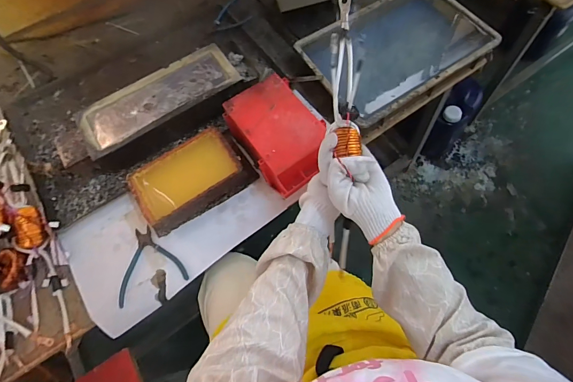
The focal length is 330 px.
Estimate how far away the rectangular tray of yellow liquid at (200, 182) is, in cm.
68.3
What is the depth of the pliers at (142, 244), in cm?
63.6
